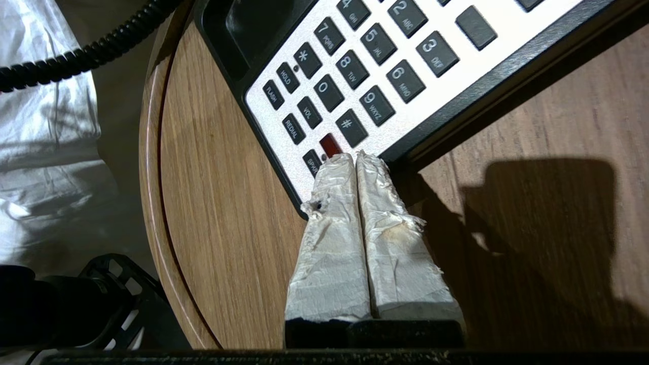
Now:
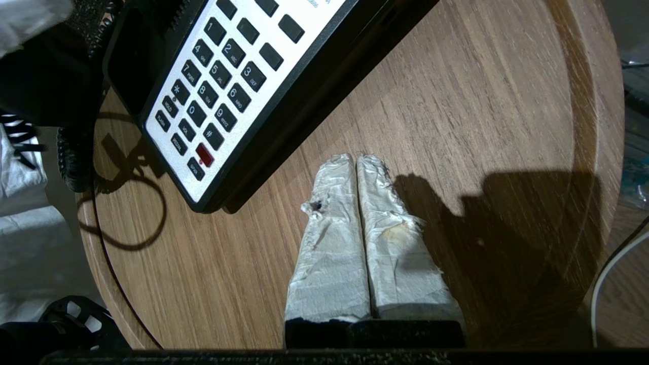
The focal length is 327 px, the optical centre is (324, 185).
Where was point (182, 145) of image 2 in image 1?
[298, 132]
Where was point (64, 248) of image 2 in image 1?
[109, 204]
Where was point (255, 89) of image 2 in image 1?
[438, 73]
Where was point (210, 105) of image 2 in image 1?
[353, 85]
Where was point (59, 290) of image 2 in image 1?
[101, 245]
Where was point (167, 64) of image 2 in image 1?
[293, 18]
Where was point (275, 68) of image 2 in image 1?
[481, 46]
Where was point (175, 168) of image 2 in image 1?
[283, 158]
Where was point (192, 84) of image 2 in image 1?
[329, 52]
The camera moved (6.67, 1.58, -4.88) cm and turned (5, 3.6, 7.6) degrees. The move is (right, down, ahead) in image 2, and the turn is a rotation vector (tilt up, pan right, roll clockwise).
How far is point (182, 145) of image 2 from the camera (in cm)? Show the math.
Same point in image 1: (298, 132)
Lens distortion: small
With the camera's turn undone = (298, 132) rotated by (-5, -3.6, -7.6) degrees = (273, 166)
Disparity in x = 273 - 182 = 91 px
Pixels from centre = 273 - 324 = -51 px
Depth = (focal length · move right - pixels from centre · move ahead) / disparity = (327 · 6.67 - (-51) · (-4.88)) / 91 = (2181.09 - 248.88) / 91 = 1932.21 / 91 = 21.2 cm
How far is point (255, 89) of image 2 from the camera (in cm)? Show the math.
Same point in image 1: (438, 73)
Lens distortion: small
With the camera's turn undone = (438, 73) rotated by (-5, -3.6, -7.6) degrees = (400, 94)
Disparity in x = 400 - 255 = 145 px
Pixels from centre = 400 - 324 = 76 px
Depth = (focal length · move right - pixels from centre · move ahead) / disparity = (327 · 6.67 - 76 · (-4.88)) / 145 = (2181.09 - (-370.88)) / 145 = 2551.97 / 145 = 17.6 cm
